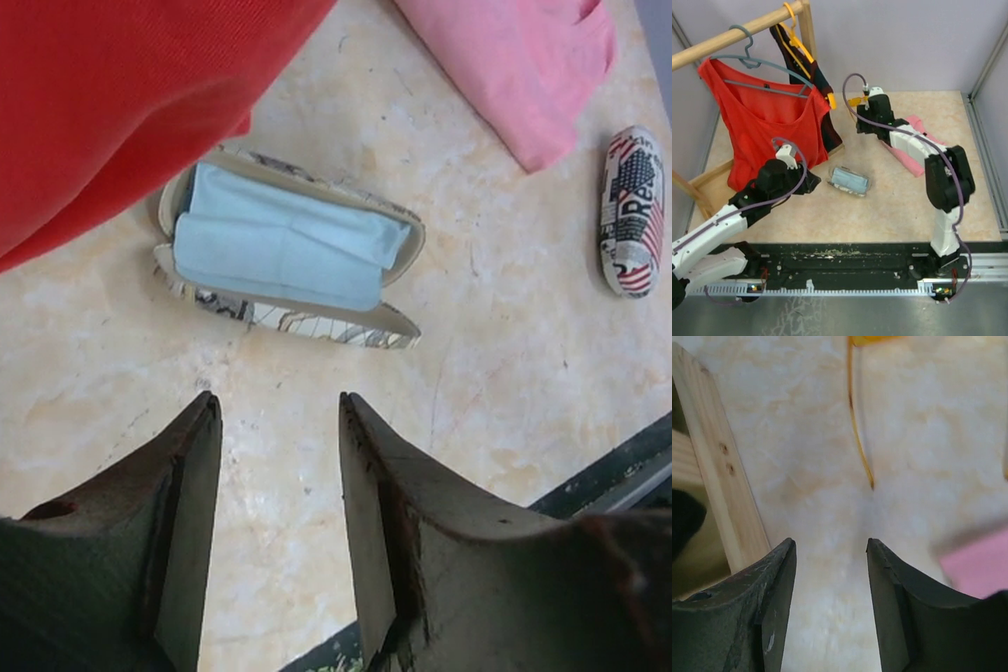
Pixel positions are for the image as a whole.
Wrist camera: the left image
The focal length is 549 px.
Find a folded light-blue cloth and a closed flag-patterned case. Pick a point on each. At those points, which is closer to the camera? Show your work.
Folded light-blue cloth: pixel (278, 245), depth ~ 31.5 cm
Closed flag-patterned case: pixel (632, 211), depth ~ 46.5 cm
Depths: 31.5 < 46.5
Answer: folded light-blue cloth
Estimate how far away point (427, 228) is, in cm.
39.5
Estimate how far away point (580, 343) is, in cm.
46.2
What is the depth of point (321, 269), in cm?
32.8
